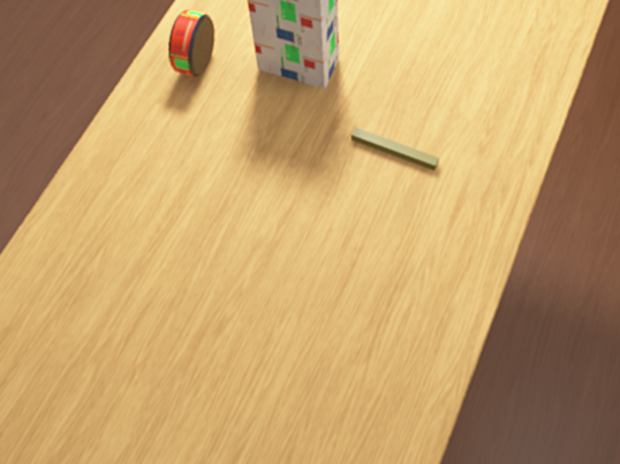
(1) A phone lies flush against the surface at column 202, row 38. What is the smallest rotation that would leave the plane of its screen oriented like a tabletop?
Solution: roughly 90 deg
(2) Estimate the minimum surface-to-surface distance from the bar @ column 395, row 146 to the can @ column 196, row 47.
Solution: roughly 0.229 m
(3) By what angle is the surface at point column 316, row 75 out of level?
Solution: roughly 90 deg
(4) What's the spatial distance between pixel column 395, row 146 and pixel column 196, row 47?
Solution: roughly 0.296 m
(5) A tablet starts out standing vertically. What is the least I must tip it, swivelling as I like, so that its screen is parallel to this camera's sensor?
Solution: roughly 60 deg
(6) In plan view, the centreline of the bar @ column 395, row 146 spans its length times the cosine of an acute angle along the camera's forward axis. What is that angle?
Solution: roughly 60 deg
